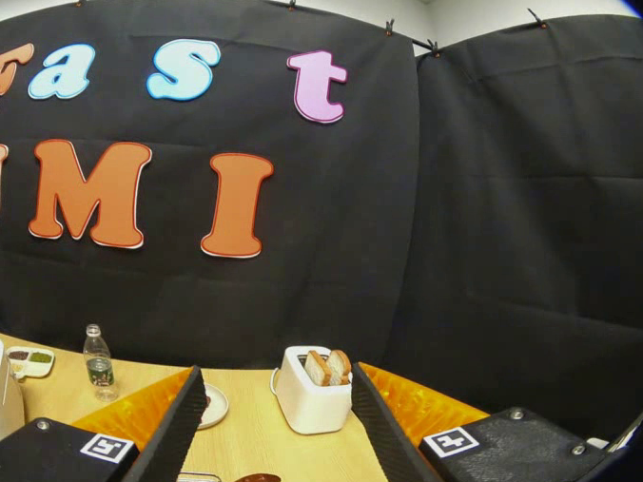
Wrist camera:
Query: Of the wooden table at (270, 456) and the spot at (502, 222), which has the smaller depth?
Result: The wooden table at (270, 456) is in front.
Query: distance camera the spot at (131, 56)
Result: Around 0.560 m.
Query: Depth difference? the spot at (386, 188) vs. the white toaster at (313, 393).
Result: The spot at (386, 188) is 0.401 m farther back.
